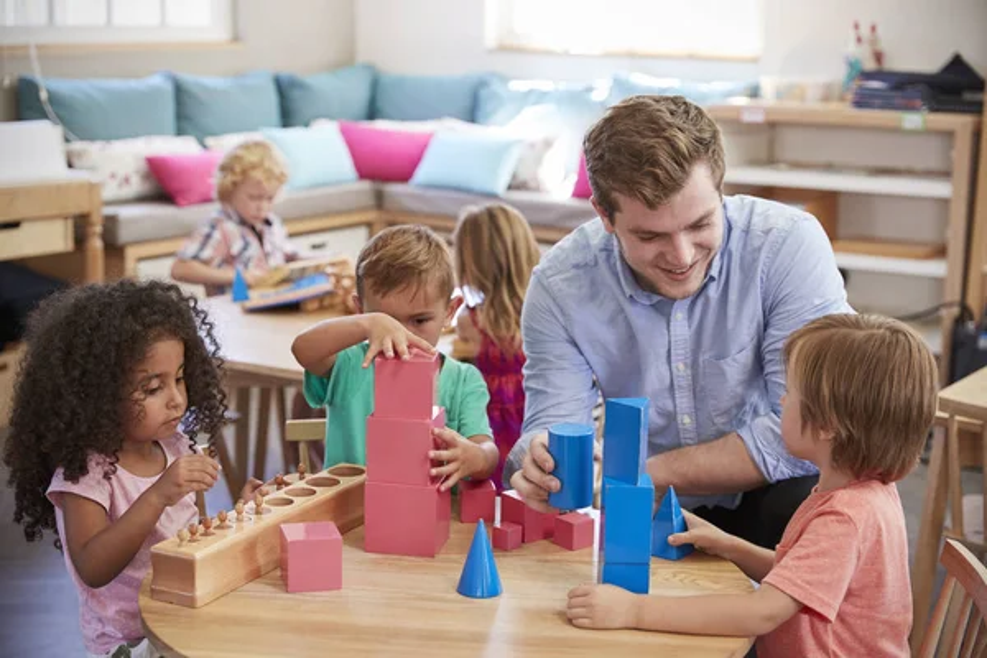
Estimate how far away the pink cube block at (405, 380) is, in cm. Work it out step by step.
Edge pixels: (415, 350), (415, 419)
Real span: about 8.9 cm
Span in the image = 419 - 350 = 69 px
Focal length: about 1390 px
Depth = focal length * real span / span in the image = 1390 * 8.9 / 69 = 179.3 cm
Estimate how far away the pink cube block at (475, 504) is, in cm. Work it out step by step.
Edge pixels: (487, 480), (487, 523)
Real span: about 6.2 cm
Span in the image = 523 - 480 = 43 px
Depth = focal length * real span / span in the image = 1390 * 6.2 / 43 = 200.4 cm
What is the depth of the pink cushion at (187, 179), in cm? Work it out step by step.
Edge pixels: (145, 160), (220, 160)
Real span: about 31.5 cm
Span in the image = 220 - 145 = 75 px
Depth = focal length * real span / span in the image = 1390 * 31.5 / 75 = 583.8 cm
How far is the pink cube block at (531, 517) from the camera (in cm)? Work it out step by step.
Edge pixels: (501, 504), (553, 533)
Real span: about 8.3 cm
Span in the image = sqrt((553 - 501)^2 + (533 - 504)^2) = 60 px
Depth = focal length * real span / span in the image = 1390 * 8.3 / 60 = 192.3 cm
